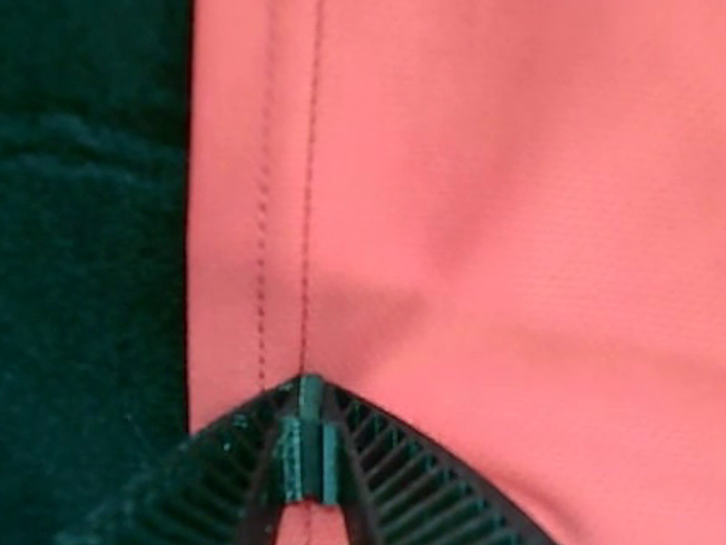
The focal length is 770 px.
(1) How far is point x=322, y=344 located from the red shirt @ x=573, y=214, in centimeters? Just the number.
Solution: 5.1
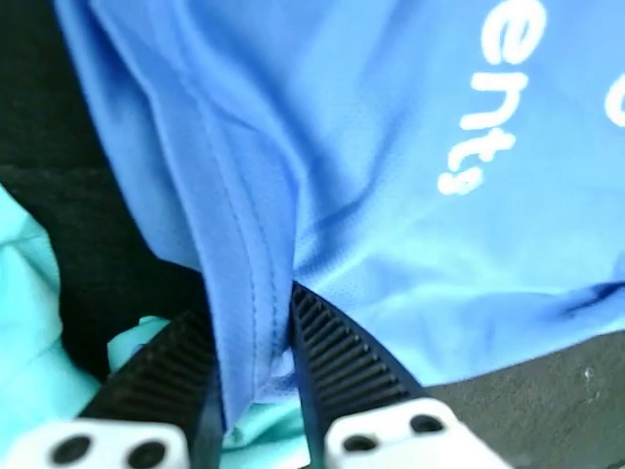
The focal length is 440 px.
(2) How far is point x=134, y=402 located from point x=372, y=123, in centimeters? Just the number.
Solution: 9.1
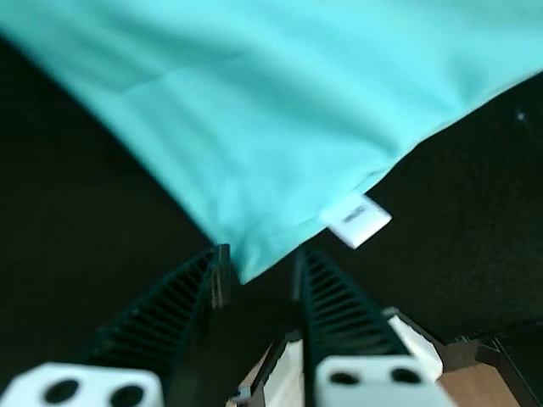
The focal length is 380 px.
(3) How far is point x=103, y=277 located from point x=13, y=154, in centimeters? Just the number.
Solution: 6.5
